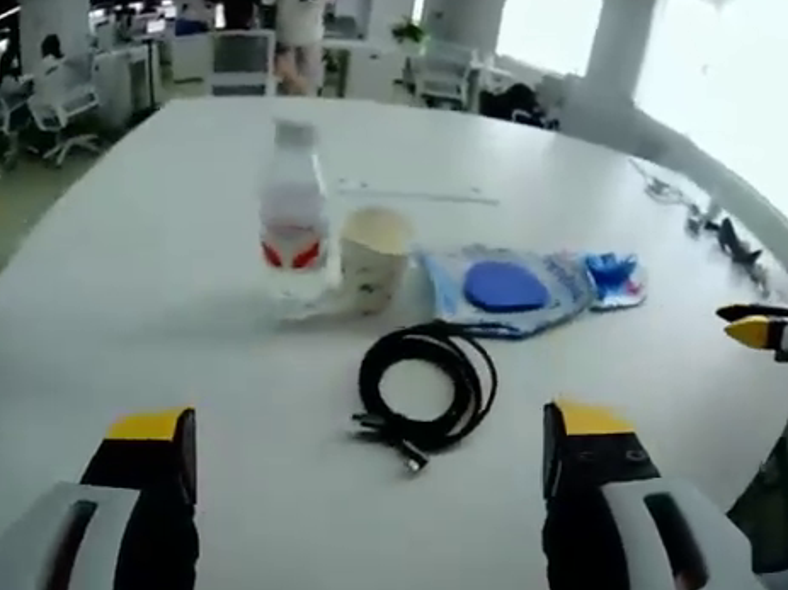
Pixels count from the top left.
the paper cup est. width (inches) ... 2
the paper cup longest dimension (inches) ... 4
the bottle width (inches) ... 2
